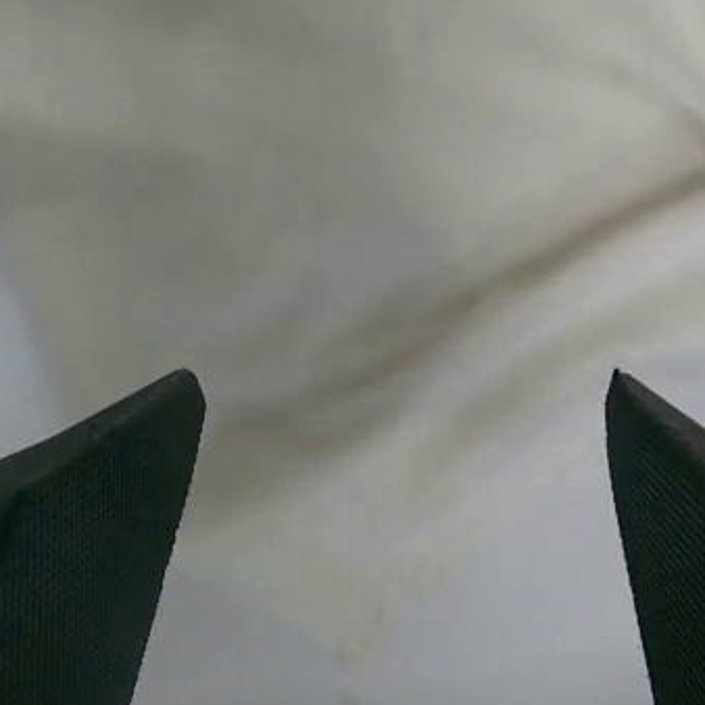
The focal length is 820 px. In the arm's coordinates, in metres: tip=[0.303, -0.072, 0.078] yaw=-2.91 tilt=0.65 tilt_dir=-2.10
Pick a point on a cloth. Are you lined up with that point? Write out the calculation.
Cloth: pixel (453, 140)
Spot straight below the gripper: (280, 256)
Offset right in the image ≈ 0.048 m
Offset up in the image ≈ 0.025 m
Image right, in the arm's axes = (cos(yaw), sin(yaw)) = (cos(-2.91), sin(-2.91)) = (-0.973, -0.230)
Image up, in the arm's axes = (-sin(yaw), cos(yaw)) = (0.230, -0.973)
Move = offset right × image right + offset up × image up = 0.048 × (-0.973, -0.230) + 0.025 × (0.230, -0.973) = (-0.041, -0.035) m
New position = tip + move = (0.303, -0.072) + (-0.041, -0.035) = (0.262, -0.107) m
Distance to move = √((-0.041)² + (-0.035)²) = 0.054 m
Lined up (within 0.02 m)? 0.054 ≥ 0.02, so no
